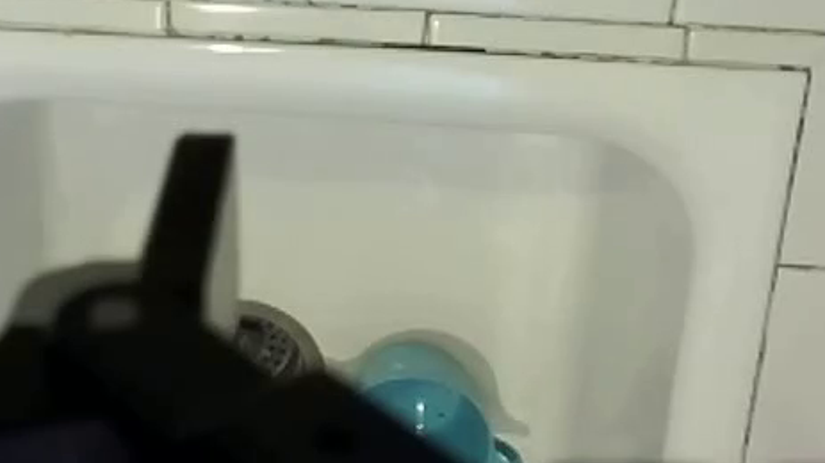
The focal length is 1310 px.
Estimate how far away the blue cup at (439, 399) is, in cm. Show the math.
Real span: about 11.4 cm
Endpoints: (370, 350), (521, 456)
Apparent span = sqrt((521 - 370)^2 + (456 - 350)^2) = 184 px
Depth = focal length * real span / apparent span = 1310 * 11.4 / 184 = 81.2 cm
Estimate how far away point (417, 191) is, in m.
0.797
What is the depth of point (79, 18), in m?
0.571
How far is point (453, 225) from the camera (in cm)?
80.3
